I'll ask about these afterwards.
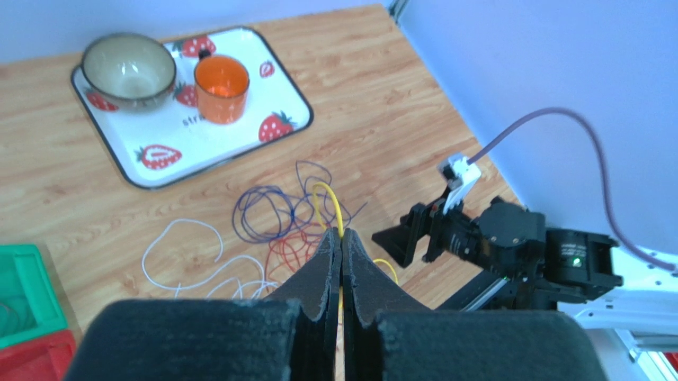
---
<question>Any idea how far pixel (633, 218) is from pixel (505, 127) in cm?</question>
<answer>32.7 cm</answer>
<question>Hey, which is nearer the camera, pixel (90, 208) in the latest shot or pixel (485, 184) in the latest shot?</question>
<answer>Pixel (90, 208) in the latest shot</answer>
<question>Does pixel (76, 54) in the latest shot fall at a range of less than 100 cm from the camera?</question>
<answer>Yes</answer>
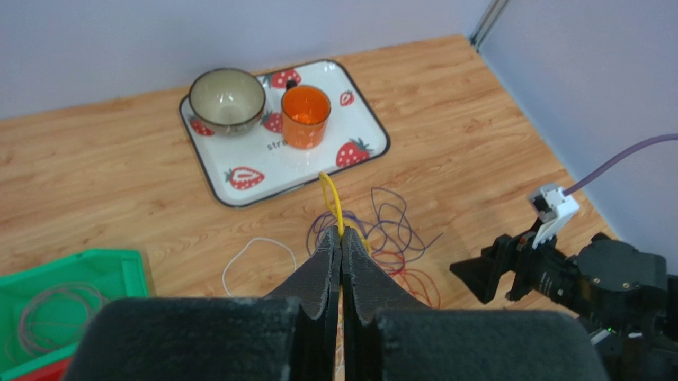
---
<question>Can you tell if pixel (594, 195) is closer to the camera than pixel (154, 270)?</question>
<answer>No</answer>
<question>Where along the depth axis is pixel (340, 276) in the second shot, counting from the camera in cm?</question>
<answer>9.5 cm</answer>
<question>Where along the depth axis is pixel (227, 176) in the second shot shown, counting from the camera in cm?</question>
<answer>60.7 cm</answer>
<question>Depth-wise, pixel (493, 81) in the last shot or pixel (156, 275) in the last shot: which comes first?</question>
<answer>Pixel (156, 275) in the last shot</answer>
